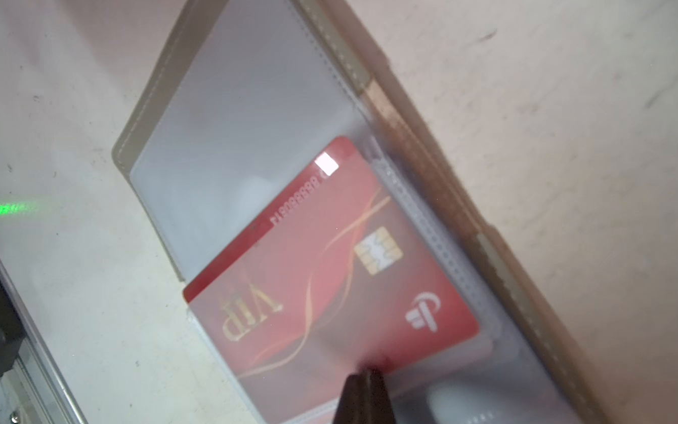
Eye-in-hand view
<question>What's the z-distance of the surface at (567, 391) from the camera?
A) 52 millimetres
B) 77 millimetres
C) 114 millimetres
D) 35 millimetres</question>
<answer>B) 77 millimetres</answer>
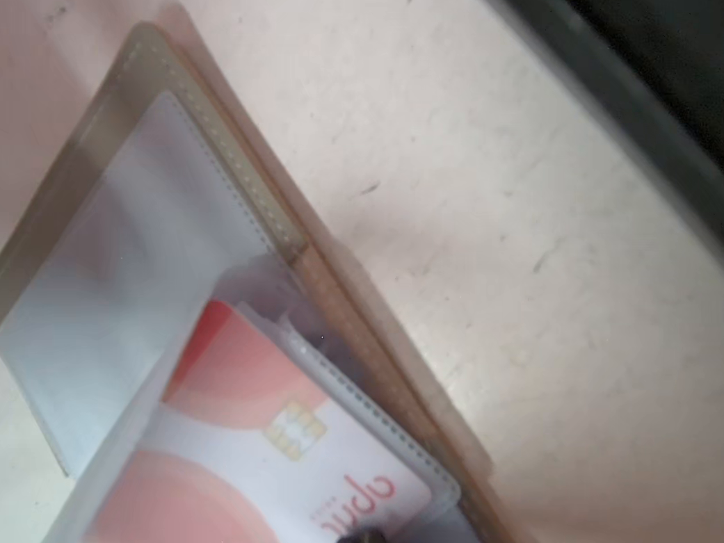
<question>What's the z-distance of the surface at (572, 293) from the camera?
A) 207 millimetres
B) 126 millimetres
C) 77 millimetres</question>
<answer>C) 77 millimetres</answer>
